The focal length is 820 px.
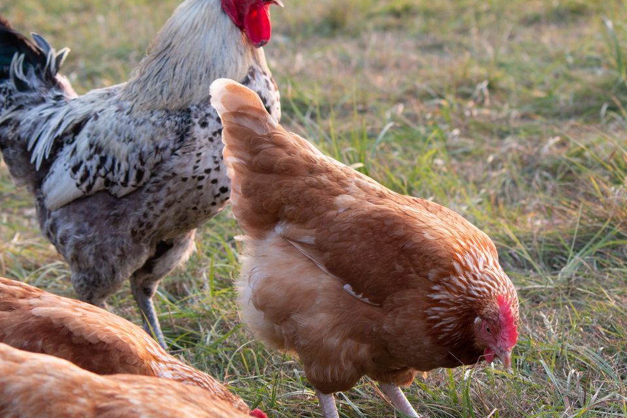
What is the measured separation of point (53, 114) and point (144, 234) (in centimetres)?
89

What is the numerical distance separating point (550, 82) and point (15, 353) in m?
4.75

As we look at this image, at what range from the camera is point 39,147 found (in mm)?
4075

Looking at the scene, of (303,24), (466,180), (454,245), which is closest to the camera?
(454,245)

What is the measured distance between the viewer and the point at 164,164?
12.0 ft

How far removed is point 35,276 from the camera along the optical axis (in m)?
4.36

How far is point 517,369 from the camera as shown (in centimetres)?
343

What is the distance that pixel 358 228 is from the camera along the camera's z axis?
10.2ft

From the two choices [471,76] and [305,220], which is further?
[471,76]

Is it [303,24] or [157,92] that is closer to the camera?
[157,92]

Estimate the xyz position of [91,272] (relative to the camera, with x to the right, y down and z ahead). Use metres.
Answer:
(-1.03, 0.30, 3.81)

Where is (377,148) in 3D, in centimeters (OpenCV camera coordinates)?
(41, -39, 523)

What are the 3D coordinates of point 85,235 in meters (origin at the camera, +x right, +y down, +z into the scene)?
(-1.06, 0.12, 3.82)

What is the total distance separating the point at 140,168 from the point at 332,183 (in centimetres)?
94

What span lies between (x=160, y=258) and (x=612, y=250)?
2319mm

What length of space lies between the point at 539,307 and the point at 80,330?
2.13 m

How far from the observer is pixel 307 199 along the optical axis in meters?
3.24

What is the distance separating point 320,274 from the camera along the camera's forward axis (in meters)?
3.15

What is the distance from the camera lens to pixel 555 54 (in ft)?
21.5

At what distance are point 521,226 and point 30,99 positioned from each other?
271 centimetres

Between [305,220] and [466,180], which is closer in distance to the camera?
[305,220]

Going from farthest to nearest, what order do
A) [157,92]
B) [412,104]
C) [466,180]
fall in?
[412,104]
[466,180]
[157,92]

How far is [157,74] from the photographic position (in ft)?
12.7
